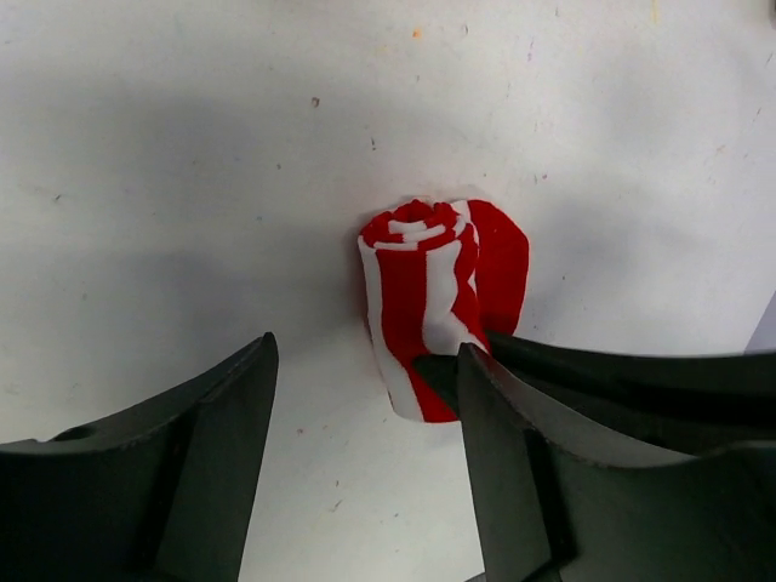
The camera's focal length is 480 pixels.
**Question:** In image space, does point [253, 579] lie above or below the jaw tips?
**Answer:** below

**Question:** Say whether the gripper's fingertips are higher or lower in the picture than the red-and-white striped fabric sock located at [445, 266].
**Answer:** lower

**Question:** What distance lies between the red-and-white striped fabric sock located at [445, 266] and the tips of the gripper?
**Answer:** 0.037 m

